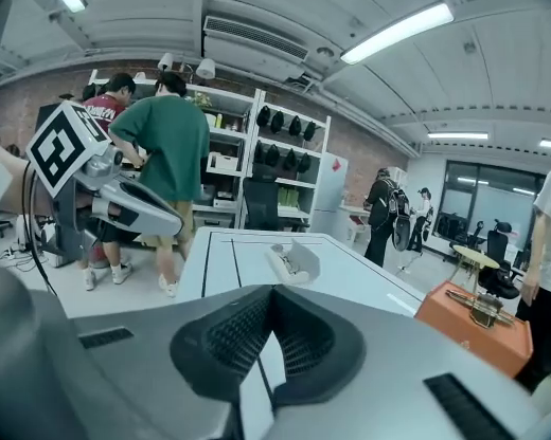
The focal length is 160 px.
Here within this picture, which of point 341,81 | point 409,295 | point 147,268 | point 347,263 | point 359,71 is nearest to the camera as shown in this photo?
point 409,295

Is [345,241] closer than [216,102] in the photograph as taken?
No

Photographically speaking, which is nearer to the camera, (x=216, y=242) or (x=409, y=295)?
(x=409, y=295)

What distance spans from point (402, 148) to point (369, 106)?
1.699 meters

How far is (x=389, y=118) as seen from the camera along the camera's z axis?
9.020 ft

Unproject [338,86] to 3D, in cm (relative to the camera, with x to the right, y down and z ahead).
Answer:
(115.1, -240.7, 222.1)

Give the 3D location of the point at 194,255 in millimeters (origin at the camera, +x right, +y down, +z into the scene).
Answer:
(-220, 99, 408)

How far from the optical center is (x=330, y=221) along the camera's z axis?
2453mm

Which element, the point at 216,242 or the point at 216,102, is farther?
the point at 216,102

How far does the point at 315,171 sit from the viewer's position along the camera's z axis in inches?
83.03

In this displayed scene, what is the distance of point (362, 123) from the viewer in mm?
2718

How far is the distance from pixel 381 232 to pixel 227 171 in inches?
78.71

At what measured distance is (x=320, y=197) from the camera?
2.231 metres

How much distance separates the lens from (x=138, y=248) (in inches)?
63.55

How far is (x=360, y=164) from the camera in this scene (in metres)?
3.181

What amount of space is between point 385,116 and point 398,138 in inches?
23.14

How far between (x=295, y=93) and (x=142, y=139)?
2555mm

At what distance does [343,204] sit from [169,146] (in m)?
3.213

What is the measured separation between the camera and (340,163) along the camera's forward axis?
219.5 centimetres

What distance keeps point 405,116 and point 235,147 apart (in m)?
3.513

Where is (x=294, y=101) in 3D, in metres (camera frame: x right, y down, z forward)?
(0.316, -2.018, 2.291)

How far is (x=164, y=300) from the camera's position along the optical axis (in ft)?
3.578

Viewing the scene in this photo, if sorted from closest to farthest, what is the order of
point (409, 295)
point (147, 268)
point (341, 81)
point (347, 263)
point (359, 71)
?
point (409, 295)
point (347, 263)
point (147, 268)
point (359, 71)
point (341, 81)
